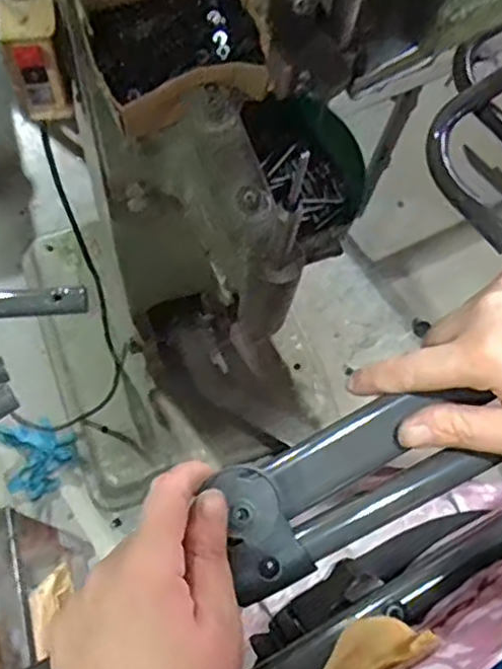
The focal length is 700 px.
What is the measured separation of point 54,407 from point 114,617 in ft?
3.67

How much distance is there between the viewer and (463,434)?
31.7 centimetres

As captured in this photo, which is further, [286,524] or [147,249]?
[147,249]

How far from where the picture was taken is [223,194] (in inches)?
19.96

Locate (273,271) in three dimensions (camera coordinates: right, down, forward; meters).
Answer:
(0.015, -0.041, 0.458)

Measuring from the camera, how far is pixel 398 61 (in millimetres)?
278

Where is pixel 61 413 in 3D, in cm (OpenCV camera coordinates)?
(-36.2, 15.0, 132.2)

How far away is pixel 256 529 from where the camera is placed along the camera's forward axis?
0.32 metres

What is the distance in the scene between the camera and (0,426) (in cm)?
133.3

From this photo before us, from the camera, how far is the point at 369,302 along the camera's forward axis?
1512mm

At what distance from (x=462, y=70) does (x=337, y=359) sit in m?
0.85

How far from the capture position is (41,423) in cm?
132.1

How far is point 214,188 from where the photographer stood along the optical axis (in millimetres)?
510

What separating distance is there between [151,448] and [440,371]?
1011 mm

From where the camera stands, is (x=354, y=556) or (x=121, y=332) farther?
(x=121, y=332)

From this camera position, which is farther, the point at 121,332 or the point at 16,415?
the point at 16,415

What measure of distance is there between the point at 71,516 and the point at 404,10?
1.20 meters

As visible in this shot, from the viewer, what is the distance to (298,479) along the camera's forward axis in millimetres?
325

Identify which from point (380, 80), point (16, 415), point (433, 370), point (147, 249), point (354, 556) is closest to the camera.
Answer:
point (380, 80)

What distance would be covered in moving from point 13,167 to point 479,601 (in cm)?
162.4

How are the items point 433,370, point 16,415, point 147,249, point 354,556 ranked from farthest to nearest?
point 16,415 → point 147,249 → point 354,556 → point 433,370

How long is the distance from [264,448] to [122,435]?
26.8 centimetres

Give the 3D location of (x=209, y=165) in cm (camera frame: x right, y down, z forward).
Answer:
(-3.0, -12.3, 51.2)
